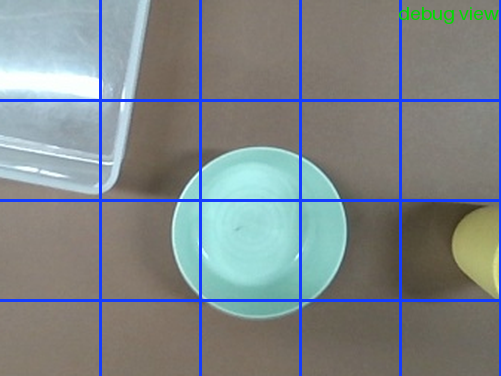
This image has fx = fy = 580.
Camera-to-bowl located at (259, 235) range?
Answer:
0.446 m
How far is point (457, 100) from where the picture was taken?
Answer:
0.451 m
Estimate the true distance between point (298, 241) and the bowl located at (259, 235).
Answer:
0.030 m
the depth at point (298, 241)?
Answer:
0.449 m
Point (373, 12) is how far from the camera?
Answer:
0.438 m
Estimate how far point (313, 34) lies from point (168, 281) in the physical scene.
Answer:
0.215 m
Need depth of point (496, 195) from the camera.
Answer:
0.462 m
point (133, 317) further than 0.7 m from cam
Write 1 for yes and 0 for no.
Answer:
0
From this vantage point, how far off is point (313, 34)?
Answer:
0.435 m
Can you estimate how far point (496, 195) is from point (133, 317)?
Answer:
0.293 m
